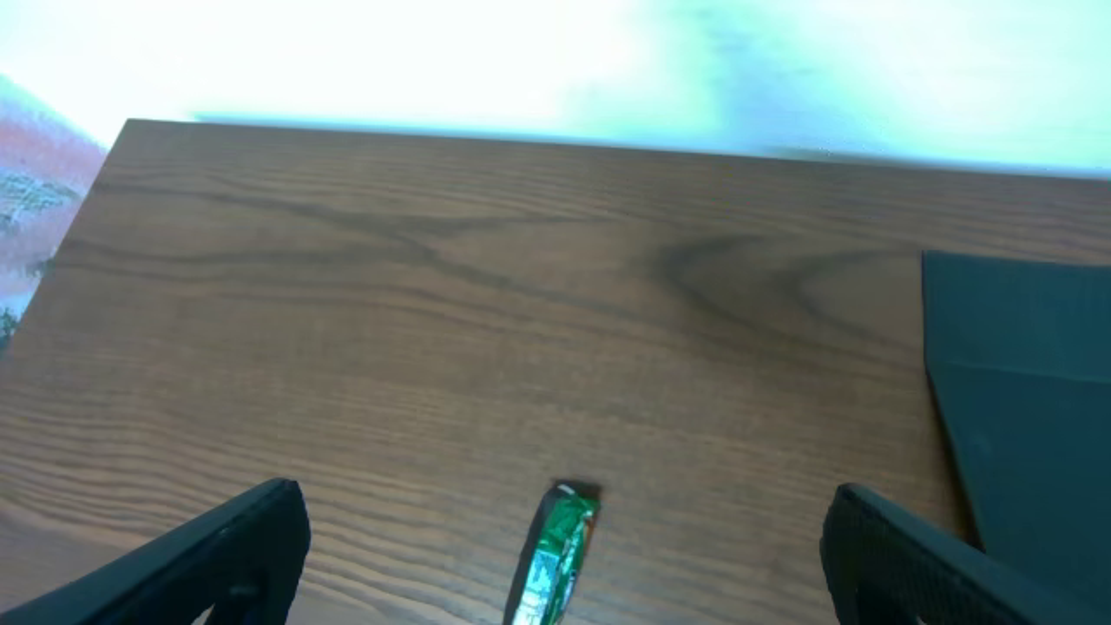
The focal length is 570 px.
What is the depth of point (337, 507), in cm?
37.4
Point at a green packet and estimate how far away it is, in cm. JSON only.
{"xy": [552, 552], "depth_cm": 31.9}
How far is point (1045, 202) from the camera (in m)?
0.379
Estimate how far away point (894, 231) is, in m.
0.387
